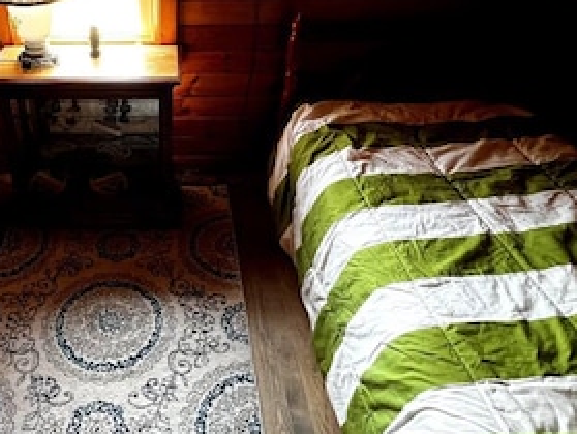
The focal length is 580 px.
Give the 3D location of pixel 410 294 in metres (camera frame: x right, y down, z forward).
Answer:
(0.29, 0.19, 1.64)

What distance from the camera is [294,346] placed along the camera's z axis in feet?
6.99

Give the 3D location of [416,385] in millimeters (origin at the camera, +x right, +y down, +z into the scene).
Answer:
(259, 362, 1457)

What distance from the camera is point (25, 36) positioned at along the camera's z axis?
1990 mm

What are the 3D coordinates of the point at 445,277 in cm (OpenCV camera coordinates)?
(38, 15, 169)

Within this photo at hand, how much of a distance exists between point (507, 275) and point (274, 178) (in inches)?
40.6

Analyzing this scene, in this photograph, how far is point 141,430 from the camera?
180cm

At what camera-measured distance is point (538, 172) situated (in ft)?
6.94

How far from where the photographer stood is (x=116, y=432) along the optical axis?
5.82ft

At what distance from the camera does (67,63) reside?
209 centimetres

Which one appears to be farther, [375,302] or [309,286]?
[309,286]

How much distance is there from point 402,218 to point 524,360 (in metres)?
0.50

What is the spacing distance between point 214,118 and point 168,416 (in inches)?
52.0

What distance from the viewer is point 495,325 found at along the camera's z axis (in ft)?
5.21

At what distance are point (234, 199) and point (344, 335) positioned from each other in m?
1.13

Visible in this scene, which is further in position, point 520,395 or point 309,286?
point 309,286

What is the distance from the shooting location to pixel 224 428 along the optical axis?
1854mm

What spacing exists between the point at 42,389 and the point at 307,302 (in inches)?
35.4

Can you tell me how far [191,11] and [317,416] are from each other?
1543mm

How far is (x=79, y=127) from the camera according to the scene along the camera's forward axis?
2.47 m
